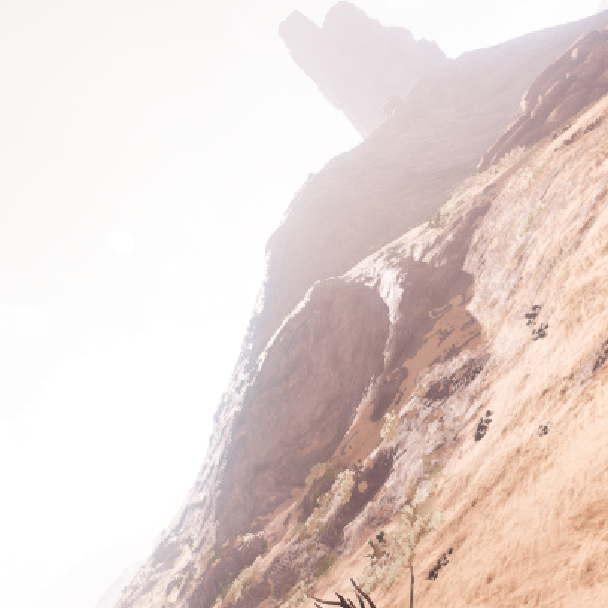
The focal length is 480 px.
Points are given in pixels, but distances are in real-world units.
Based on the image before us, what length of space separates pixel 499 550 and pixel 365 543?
7.57m

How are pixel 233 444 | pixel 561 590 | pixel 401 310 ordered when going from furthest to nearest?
pixel 233 444 > pixel 401 310 > pixel 561 590

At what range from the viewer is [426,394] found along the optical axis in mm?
14884

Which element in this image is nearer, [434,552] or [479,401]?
[434,552]

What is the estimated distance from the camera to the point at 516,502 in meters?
7.40

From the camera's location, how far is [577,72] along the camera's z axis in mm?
26189

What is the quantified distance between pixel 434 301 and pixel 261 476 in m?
12.9

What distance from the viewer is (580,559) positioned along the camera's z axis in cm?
499

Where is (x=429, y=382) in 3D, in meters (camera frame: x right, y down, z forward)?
(4.14, 2.60, 15.06)

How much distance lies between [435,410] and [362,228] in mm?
24153

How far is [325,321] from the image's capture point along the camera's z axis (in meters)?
26.1

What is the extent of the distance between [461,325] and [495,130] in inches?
1357

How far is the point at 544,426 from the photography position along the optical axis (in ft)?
27.3

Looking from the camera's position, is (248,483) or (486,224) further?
(248,483)

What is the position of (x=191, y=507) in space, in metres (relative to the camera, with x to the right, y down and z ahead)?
(-9.87, 18.16, 41.07)

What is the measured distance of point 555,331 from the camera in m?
10.7

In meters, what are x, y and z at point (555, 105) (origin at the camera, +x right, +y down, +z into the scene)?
(13.53, -10.44, 26.17)

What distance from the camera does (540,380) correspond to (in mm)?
9963

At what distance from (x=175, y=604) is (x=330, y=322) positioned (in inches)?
733

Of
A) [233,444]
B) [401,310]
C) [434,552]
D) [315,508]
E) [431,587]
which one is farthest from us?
[233,444]

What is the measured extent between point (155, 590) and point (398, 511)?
31.5 m

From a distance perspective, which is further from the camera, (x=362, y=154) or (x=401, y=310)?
(x=362, y=154)

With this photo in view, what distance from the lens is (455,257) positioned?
1948 cm
